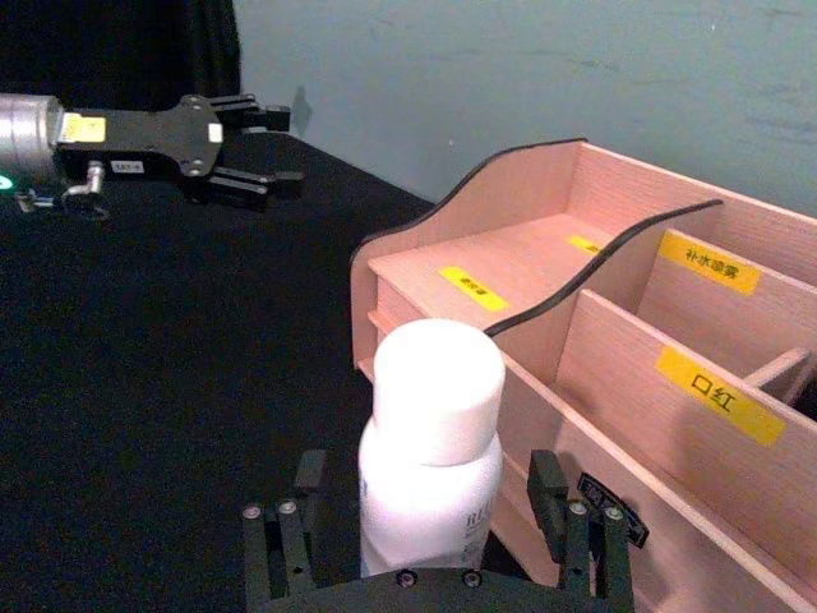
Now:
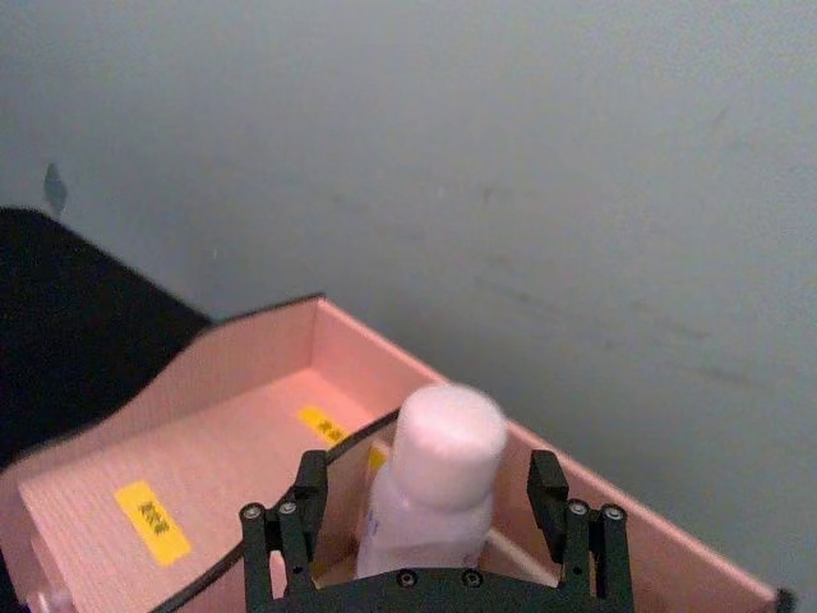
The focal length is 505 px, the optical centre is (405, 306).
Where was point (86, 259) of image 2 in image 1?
[331, 165]
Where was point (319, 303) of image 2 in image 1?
[583, 144]
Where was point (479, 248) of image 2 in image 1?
[753, 80]
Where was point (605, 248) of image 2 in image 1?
out of view
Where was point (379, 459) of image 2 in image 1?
[671, 244]
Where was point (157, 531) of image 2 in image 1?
[479, 293]
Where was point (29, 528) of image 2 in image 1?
[371, 301]
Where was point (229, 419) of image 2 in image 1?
[508, 238]
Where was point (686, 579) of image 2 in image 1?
out of view
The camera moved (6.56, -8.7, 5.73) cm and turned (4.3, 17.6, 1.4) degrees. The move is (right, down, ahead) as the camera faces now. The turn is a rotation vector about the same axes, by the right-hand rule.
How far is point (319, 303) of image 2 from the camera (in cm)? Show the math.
In image 1: (583, 144)
Lens distortion: small
Without the rotation = (583, 144) rotated by (-4.3, -17.6, -1.4) degrees = (416, 191)
Shift in y = 191 - 303 = -112 px
Pixels from centre = 191 - 306 = -115 px
Depth = (focal length × move down - pixels from centre × move ahead) / shift = (505 × (-8.7) - (-115) × 5.73) / (-112) = (-4393.5 - (-658.95)) / (-112) = -3734.55 / (-112) = 33.3 cm
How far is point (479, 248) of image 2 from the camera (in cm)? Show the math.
In image 1: (753, 80)
Lens distortion: small
Without the rotation = (753, 80) rotated by (-4.3, -17.6, -1.4) degrees = (549, 146)
Shift in y = 146 - 248 = -102 px
Pixels from centre = 146 - 306 = -160 px
Depth = (focal length × move down - pixels from centre × move ahead) / shift = (505 × (-8.7) - (-160) × 5.73) / (-102) = (-4393.5 - (-916.8)) / (-102) = -3476.7 / (-102) = 34.1 cm
